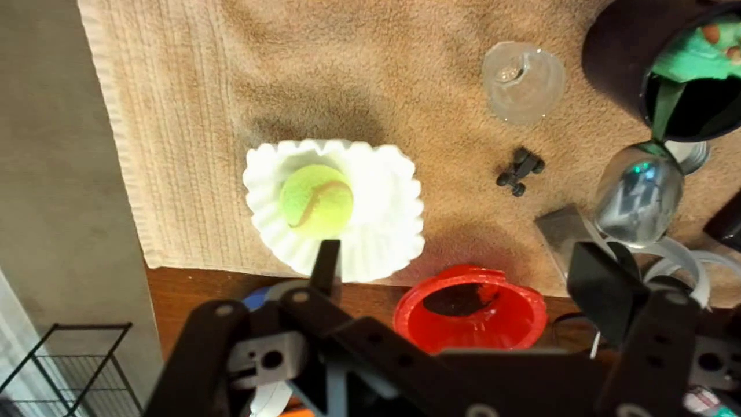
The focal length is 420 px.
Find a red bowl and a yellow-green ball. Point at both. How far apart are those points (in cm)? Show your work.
Red bowl: at (535, 324), depth ≈ 41.9 cm
Yellow-green ball: at (316, 201), depth ≈ 34.0 cm
Offset across the image ≈ 23.7 cm
Depth offset = 41.9 - 34.0 = 7.9 cm
Straight-line distance = √(offset across the image² + depth offset²) = √(23.7² + 7.9²) = 25.0 cm
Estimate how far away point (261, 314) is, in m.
0.115
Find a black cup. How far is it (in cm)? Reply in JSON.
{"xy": [622, 55], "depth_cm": 27.6}
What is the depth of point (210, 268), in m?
0.451
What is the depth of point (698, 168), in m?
0.366
